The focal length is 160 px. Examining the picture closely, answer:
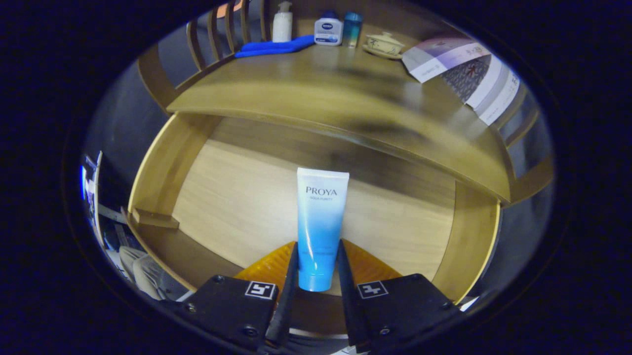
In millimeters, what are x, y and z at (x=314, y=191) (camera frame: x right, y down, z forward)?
(-5, 9, 116)

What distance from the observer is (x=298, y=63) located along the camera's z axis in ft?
0.564

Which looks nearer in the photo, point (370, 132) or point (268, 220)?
point (370, 132)

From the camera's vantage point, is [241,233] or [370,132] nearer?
[370,132]

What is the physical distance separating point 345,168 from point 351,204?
0.060 metres

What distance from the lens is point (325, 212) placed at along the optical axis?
11.7 cm

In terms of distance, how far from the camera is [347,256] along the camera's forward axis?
109mm

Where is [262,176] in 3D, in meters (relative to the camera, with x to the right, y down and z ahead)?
(-0.082, -0.005, 0.218)

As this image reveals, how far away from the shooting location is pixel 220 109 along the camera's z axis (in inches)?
5.13

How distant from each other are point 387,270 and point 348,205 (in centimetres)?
13.4

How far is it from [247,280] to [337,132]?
13.7cm

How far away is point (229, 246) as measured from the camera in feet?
0.593

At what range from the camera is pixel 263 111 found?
0.414 ft

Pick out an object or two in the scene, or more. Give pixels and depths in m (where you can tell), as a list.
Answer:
- blue cloth (276, 47)
- printed booklet (469, 74)
- white-to-blue cosmetic tube (320, 222): 0.118 m
- saucer (385, 54)
- white pump bottle (282, 22)
- open wooden drawer (232, 197): 0.205 m

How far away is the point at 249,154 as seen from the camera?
0.749 ft

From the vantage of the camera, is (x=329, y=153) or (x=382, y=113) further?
(x=329, y=153)

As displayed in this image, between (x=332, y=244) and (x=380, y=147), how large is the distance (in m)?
0.099

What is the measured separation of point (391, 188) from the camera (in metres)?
0.219
